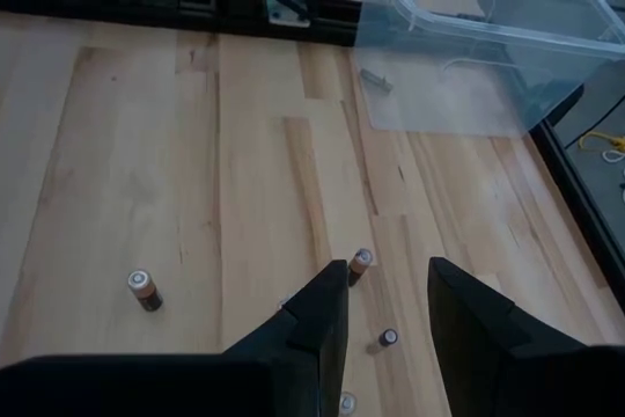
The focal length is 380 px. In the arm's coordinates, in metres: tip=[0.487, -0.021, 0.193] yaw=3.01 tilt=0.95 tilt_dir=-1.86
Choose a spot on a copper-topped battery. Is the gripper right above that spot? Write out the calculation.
Copper-topped battery: pixel (360, 262)
Going straight down, the gripper lands at: (302, 383)
Offset right in the image ≈ 0.034 m
Offset up in the image ≈ 0.078 m
Image right, in the arm's axes = (cos(yaw), sin(yaw)) = (cos(3.01), sin(3.01)) = (-0.991, 0.131)
Image up, in the arm's axes = (-sin(yaw), cos(yaw)) = (-0.131, -0.991)
Move = offset right × image right + offset up × image up = 0.034 × (-0.991, 0.131) + 0.078 × (-0.131, -0.991) = (-0.044, -0.073) m
Target = tip + move = (0.487, -0.021) + (-0.044, -0.073) = (0.443, -0.094) m
Distance to move = √((-0.044)² + (-0.073)²) = 0.085 m
Lined up (within 0.02 m)? 0.085 ≥ 0.02, so no
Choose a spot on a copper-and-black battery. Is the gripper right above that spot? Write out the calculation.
Copper-and-black battery: pixel (141, 285)
Going straight down, the gripper lands at: (302, 383)
Offset right in the image ≈ -0.110 m
Offset up in the image ≈ 0.045 m
Image right, in the arm's axes = (cos(yaw), sin(yaw)) = (cos(3.01), sin(3.01)) = (-0.991, 0.131)
Image up, in the arm's axes = (-sin(yaw), cos(yaw)) = (-0.131, -0.991)
Move = offset right × image right + offset up × image up = -0.110 × (-0.991, 0.131) + 0.045 × (-0.131, -0.991) = (0.103, -0.059) m
Target = tip + move = (0.487, -0.021) + (0.103, -0.059) = (0.590, -0.080) m
Distance to move = √(0.103² + (-0.059)²) = 0.119 m
Lined up (within 0.02 m)? 0.119 ≥ 0.02, so no
